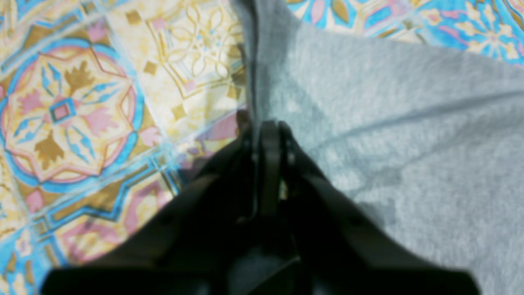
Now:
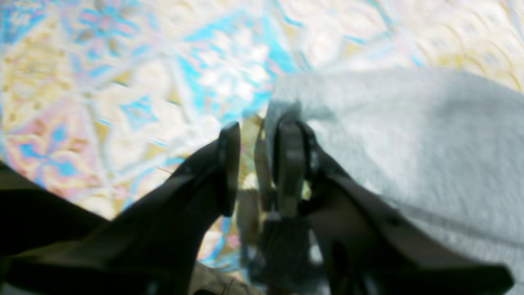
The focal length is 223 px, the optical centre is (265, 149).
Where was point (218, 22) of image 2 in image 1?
out of view
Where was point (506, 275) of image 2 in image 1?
on the gripper
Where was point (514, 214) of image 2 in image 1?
out of view
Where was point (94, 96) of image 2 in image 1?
out of view
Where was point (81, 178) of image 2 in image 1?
out of view
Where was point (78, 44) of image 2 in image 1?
out of view
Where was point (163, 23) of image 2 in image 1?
out of view
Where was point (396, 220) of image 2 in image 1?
on the gripper
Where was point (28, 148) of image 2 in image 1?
out of view
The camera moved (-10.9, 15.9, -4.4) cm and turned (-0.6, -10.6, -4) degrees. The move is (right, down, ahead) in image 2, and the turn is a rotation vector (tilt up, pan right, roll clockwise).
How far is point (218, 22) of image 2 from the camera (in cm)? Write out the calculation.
In image 1: out of view, so can't triangulate
Depth: about 18.6 cm
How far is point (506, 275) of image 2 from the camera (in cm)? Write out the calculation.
In image 1: it moves with the camera, so can't triangulate
Depth: about 4.0 cm
